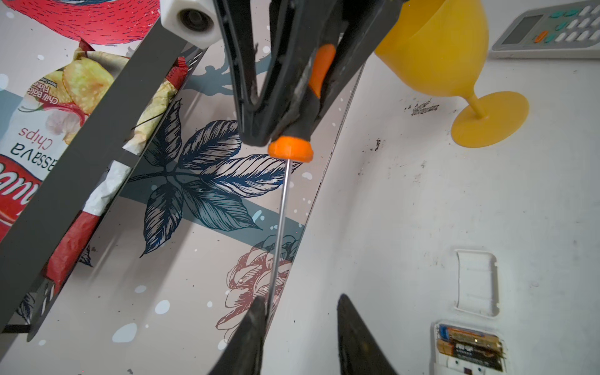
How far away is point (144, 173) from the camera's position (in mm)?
392

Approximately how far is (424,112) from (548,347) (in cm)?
29.8

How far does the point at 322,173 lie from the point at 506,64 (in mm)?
379

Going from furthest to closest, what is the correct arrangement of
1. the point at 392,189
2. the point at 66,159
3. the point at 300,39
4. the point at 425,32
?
the point at 392,189 → the point at 66,159 → the point at 425,32 → the point at 300,39

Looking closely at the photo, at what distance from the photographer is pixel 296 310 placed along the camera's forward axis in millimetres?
392

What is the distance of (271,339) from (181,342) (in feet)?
0.562

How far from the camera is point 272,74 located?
8.0cm

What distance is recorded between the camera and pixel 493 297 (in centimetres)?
18.9

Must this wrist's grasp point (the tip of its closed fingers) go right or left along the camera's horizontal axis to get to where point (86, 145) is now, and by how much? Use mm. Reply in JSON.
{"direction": "left", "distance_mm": 226}

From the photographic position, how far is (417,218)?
282 mm

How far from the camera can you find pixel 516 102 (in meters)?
0.243

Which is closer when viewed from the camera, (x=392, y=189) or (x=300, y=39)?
(x=300, y=39)

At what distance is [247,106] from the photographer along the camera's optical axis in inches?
3.46

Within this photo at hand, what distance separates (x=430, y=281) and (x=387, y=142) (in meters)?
0.230

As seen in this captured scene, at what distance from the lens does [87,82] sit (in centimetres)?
25.6

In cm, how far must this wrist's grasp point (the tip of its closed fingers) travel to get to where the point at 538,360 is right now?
20.5

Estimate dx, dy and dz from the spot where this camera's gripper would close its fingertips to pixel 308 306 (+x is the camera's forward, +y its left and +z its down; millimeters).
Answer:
(279, -18, 153)

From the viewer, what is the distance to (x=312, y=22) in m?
0.068

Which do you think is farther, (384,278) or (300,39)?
(384,278)

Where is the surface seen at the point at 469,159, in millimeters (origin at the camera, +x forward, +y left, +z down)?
(260, -211, -27)

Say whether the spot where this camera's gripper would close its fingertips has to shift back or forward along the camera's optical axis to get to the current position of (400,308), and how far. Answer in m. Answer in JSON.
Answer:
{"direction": "forward", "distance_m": 0.155}

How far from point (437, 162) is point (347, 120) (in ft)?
0.950

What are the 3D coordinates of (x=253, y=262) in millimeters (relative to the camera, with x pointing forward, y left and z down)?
(476, 103, 168)

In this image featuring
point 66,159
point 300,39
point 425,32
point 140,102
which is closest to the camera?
point 300,39

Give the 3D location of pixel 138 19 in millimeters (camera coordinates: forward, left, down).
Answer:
(391, 298, -283)

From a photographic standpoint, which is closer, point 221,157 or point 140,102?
point 140,102

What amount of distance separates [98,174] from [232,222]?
25.7cm
